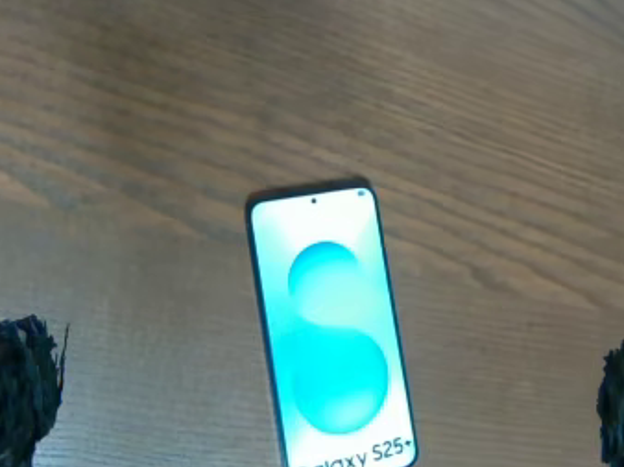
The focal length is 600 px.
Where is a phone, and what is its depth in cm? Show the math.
Position in the image: (314, 224)
Opposite edges: (266, 348), (397, 327)
Size in pixels = sqrt((397 - 266)^2 + (348 - 327)^2) = 133 px
Real size ≈ 7.4 cm
Depth = focal length * real size / size in pixels = 600 * 7.4 / 133 = 33.4 cm
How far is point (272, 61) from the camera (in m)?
0.342
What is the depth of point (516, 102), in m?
0.400
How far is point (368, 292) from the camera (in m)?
0.331
